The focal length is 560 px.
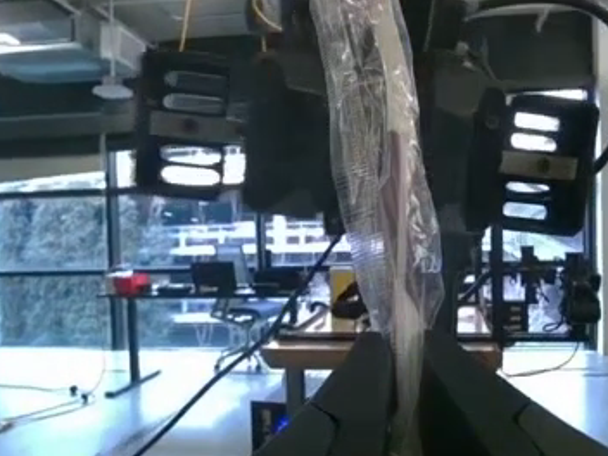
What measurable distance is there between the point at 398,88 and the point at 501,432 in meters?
0.071

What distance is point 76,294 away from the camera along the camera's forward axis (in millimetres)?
5014

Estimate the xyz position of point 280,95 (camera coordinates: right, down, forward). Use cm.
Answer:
(-0.8, -4.8, 20.7)

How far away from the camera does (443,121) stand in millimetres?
205

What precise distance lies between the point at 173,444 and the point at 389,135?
325.7 cm

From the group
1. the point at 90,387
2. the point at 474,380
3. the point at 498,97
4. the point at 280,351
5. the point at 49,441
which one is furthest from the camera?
the point at 90,387

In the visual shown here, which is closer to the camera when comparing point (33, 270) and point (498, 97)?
point (498, 97)

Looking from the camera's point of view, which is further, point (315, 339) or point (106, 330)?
point (106, 330)

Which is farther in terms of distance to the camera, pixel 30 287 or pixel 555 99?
pixel 30 287

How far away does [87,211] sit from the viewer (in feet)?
16.530

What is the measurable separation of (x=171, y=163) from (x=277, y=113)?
49 mm

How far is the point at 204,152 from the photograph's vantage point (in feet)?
0.746

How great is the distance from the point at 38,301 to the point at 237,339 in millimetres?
1903

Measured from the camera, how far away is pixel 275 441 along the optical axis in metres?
0.064

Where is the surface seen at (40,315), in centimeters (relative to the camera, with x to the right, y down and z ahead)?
(-230.3, 77.4, 509.3)

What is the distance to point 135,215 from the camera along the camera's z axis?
4.921 m

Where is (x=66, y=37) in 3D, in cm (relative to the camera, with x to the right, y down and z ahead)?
(-178.4, -144.0, 447.2)

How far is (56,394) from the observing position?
161.73 inches

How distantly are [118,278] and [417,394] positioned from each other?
175.47 inches

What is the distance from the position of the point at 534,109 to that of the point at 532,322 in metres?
1.974

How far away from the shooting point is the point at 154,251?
484.3 centimetres

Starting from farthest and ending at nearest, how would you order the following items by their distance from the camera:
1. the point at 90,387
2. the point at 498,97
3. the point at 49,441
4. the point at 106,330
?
1. the point at 106,330
2. the point at 90,387
3. the point at 49,441
4. the point at 498,97

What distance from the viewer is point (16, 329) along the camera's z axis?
5.143m
